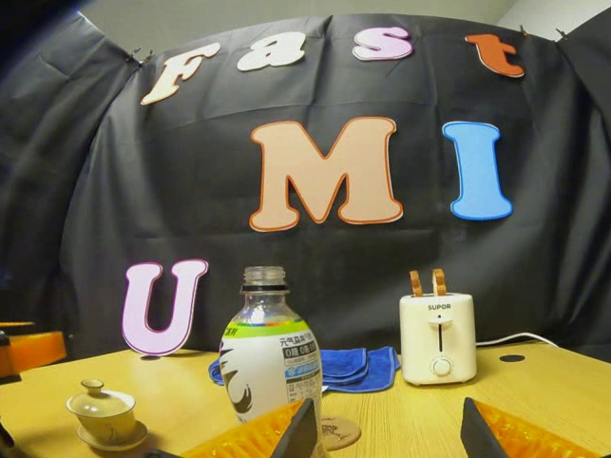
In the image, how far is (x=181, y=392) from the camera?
0.445m

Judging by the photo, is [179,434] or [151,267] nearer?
[179,434]

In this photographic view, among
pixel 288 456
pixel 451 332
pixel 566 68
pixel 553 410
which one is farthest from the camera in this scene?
pixel 566 68

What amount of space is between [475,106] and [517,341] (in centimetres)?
77.3

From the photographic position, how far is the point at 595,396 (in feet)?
0.671

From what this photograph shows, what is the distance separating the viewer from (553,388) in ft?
0.927

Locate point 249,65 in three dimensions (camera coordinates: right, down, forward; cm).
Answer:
(-23.8, -63.5, 89.4)

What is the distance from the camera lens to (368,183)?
2.409 ft

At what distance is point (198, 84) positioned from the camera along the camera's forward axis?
3.055 ft

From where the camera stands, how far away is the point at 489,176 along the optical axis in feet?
2.243

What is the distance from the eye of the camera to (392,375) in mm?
490

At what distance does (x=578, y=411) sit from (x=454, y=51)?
1.120 m

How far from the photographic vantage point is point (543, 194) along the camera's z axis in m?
0.632

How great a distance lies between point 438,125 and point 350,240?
1.410ft

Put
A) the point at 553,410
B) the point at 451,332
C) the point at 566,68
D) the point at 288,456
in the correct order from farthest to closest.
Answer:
the point at 566,68
the point at 451,332
the point at 553,410
the point at 288,456

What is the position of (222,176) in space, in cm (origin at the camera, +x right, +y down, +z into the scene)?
(-23.8, -17.0, 82.7)

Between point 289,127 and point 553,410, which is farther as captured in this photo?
point 289,127

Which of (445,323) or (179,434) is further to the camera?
(445,323)

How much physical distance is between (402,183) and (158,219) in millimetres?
730

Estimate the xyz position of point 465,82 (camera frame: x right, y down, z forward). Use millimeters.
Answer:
(434, -537, 740)

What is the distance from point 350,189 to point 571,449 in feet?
2.366

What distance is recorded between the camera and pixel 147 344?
2.367ft

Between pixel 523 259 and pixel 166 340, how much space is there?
98.2 centimetres
